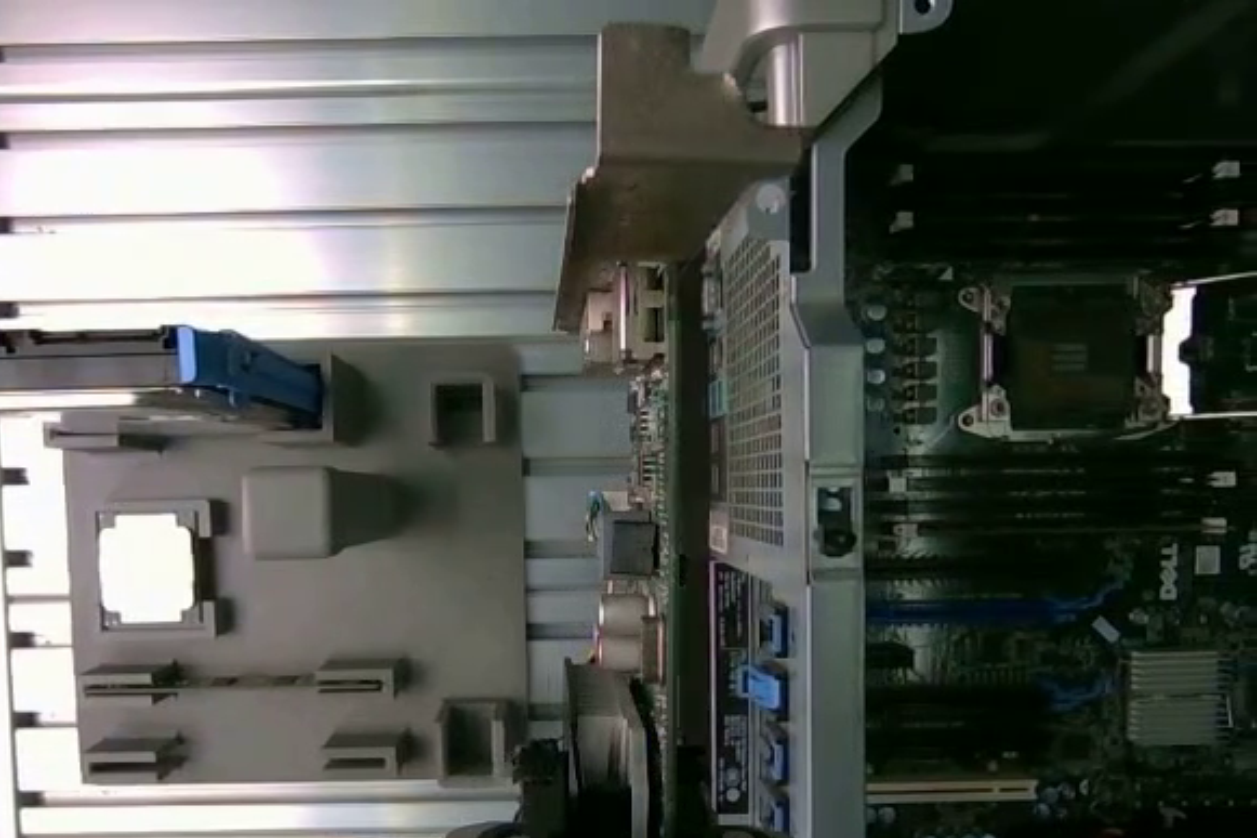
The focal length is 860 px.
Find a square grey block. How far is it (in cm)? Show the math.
Location: (288, 499)
Opposite edges: (285, 466), (289, 559)
Size in the image = √((289 - 285)² + (559 - 466)²) = 93 px
Real size ≈ 2.9 cm
Depth = focal length × real size / size in the image = 860 × 2.9 / 93 = 26.8 cm
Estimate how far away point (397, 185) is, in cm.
40.4
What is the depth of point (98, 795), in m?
0.423
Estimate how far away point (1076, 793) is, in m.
0.401
